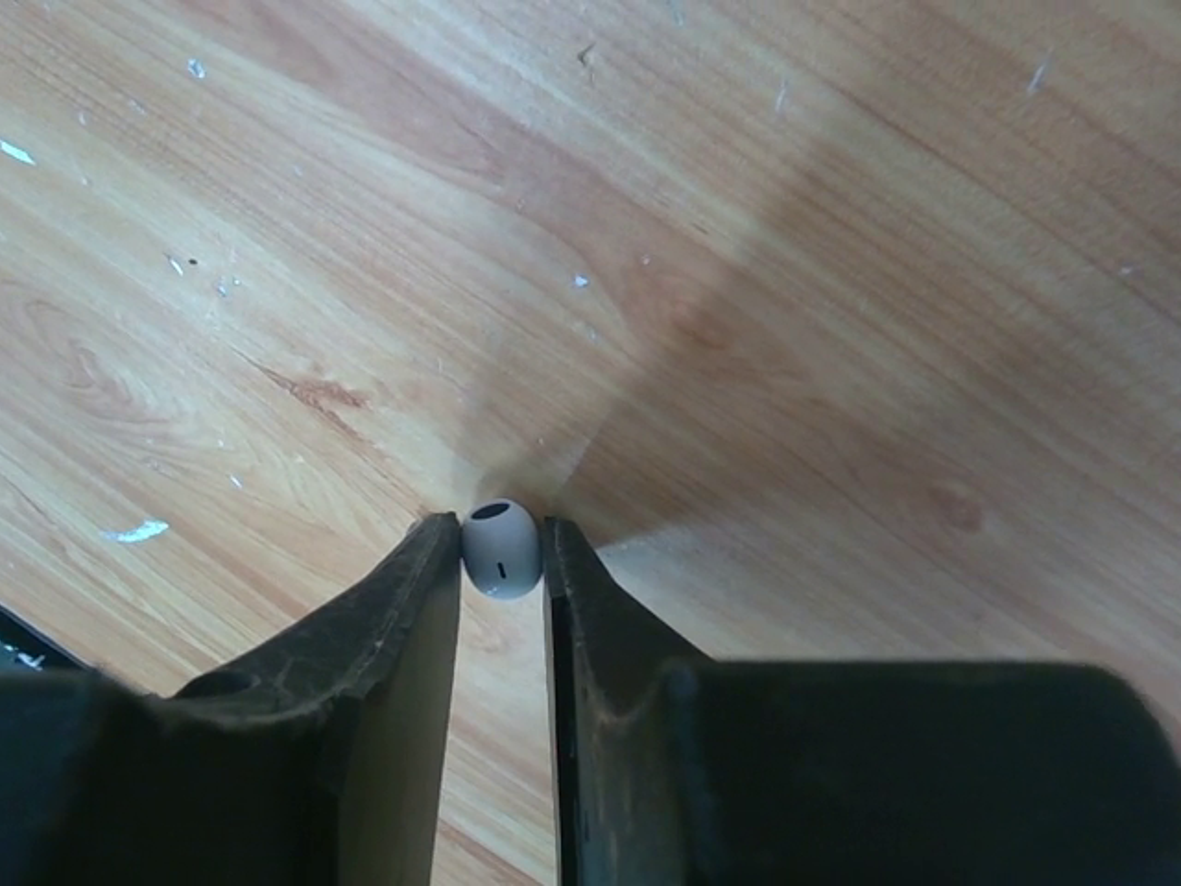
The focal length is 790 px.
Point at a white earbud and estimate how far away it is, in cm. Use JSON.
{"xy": [497, 526], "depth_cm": 14.5}
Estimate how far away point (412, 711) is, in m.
0.105
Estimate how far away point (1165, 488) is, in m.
0.101
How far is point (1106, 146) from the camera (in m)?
0.083
